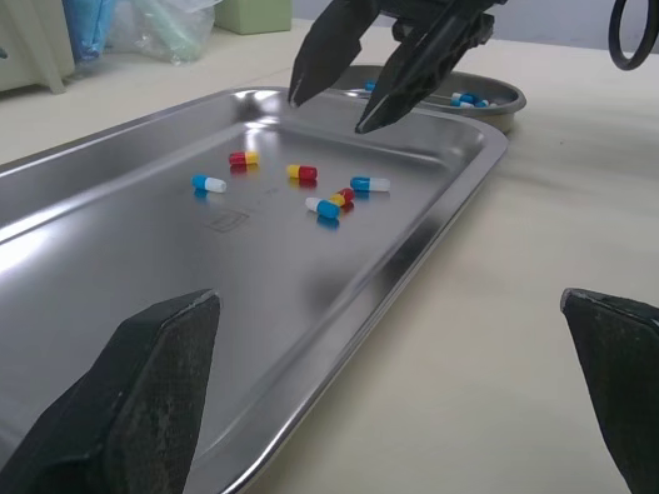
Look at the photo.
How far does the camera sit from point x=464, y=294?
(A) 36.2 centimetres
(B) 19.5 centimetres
B

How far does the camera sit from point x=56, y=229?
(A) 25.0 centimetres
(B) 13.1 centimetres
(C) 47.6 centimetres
A

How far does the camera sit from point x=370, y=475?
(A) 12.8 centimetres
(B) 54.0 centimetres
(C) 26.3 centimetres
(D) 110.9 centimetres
A

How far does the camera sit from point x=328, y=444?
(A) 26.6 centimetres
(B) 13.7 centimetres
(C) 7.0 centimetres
B

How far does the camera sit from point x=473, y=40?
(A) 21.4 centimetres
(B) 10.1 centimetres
A

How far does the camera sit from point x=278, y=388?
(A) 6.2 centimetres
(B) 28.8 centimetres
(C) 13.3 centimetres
C

